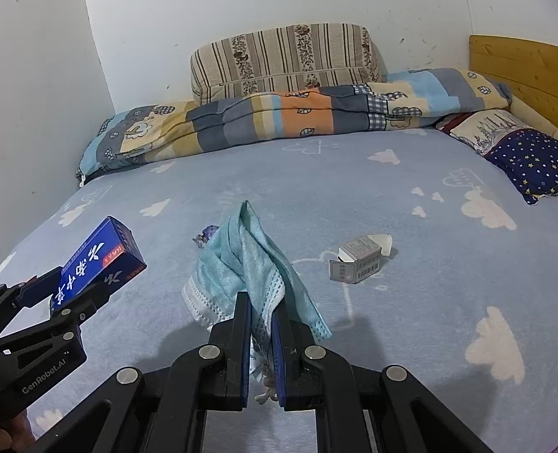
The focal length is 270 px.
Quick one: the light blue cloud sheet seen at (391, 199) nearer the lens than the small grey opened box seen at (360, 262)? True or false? false
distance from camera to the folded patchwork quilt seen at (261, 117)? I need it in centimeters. 82.8 centimeters
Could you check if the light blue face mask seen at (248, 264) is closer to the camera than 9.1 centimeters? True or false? false
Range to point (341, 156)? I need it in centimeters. 67.5 centimeters
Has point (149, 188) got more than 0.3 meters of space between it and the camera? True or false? true
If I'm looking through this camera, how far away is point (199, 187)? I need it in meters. 0.643 meters
